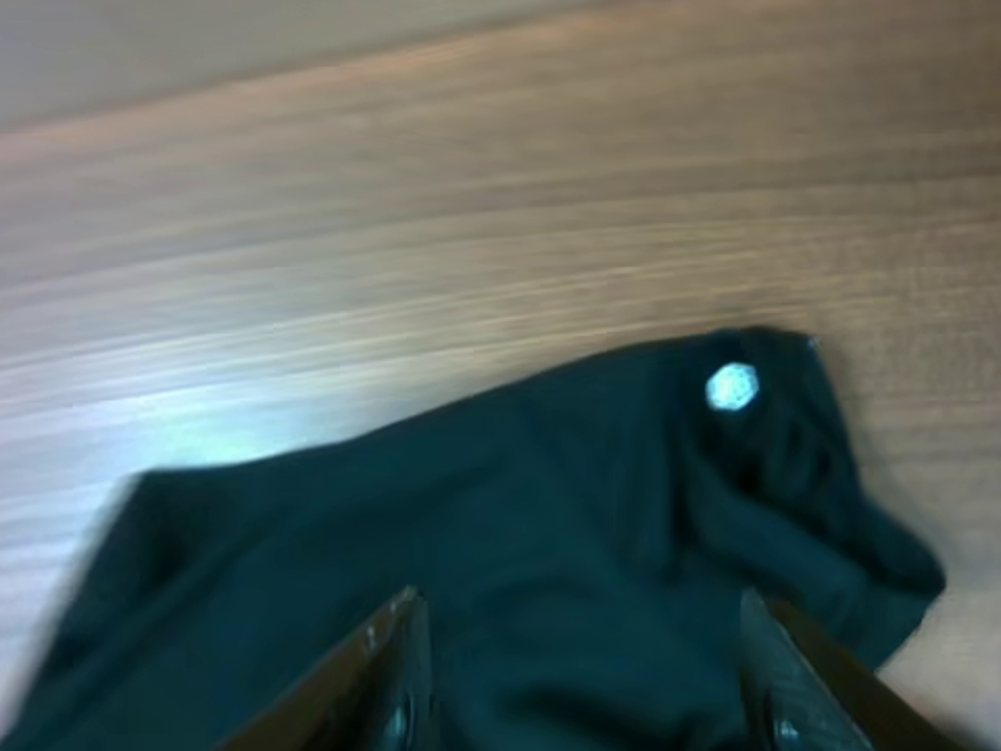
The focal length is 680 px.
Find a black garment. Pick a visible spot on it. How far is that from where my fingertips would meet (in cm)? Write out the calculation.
Where the fingertips would meet: at (598, 622), depth: about 9.5 cm
Black garment: at (580, 503), depth: about 28.1 cm
Ahead = object depth - fingertip depth = 28.1 - 9.5 = 18.6 cm
Right of the fingertips: about -0.8 cm
Down from the fingertips: about 1.9 cm
Distance = sqrt(ahead^2 + right^2 + down^2) = sqrt(18.6^2 + (-0.8)^2 + 1.9^2) = 18.7 cm
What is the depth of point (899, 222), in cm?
29.1
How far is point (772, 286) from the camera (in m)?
0.293
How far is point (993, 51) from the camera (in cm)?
30.0
